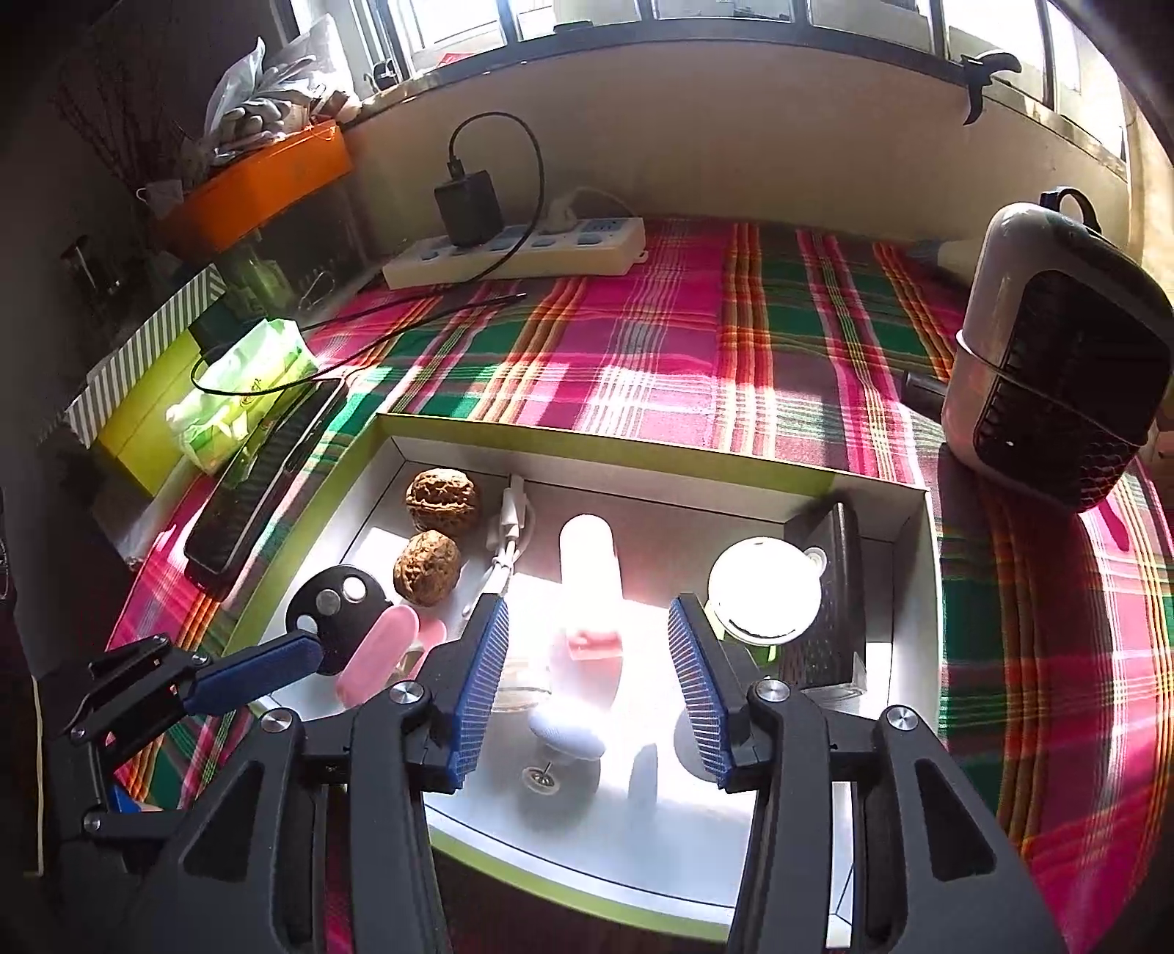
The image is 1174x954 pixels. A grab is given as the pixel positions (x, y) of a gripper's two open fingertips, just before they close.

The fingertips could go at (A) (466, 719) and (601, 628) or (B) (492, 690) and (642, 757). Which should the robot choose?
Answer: B

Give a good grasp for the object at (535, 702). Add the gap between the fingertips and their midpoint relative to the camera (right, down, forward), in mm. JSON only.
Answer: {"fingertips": [[503, 757], [602, 683]], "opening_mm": 42, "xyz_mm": [-10, 74, 133]}

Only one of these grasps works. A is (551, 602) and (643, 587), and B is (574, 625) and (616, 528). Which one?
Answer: A

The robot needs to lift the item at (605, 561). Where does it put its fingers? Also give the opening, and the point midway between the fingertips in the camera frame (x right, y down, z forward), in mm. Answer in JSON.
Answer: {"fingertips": [[542, 604], [655, 594]], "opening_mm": 41, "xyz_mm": [5, 38, 156]}

